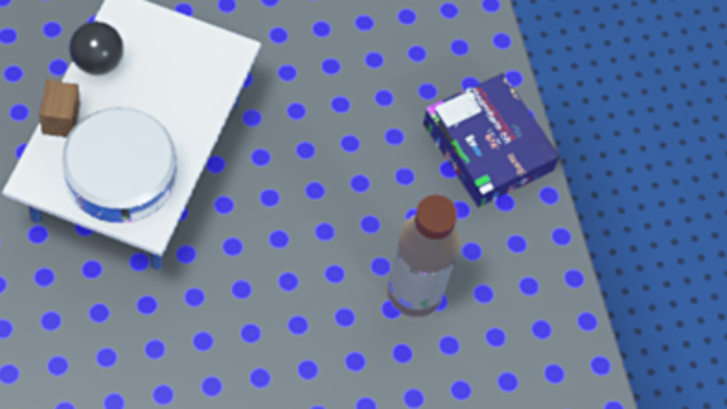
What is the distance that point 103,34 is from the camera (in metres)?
1.396

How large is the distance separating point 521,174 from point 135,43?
325mm

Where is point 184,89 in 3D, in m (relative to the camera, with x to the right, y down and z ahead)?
(-0.140, -0.090, 1.429)

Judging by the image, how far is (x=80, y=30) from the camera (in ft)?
4.594

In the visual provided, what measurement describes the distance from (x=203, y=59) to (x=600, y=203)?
103.8cm

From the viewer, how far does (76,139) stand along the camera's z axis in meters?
1.361

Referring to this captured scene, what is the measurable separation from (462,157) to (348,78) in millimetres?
127

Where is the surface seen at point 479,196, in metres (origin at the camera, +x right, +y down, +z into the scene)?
(0.093, -0.007, 1.473)

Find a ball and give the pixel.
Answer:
[96,48]

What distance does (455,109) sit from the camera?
4.905 ft

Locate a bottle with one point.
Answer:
[424,257]

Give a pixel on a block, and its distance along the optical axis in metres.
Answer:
(59, 107), 1.374 metres

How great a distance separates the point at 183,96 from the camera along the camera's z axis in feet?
4.677

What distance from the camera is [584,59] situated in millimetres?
2476

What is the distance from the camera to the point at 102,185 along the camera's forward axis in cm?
134.6

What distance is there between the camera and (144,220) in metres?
1.375
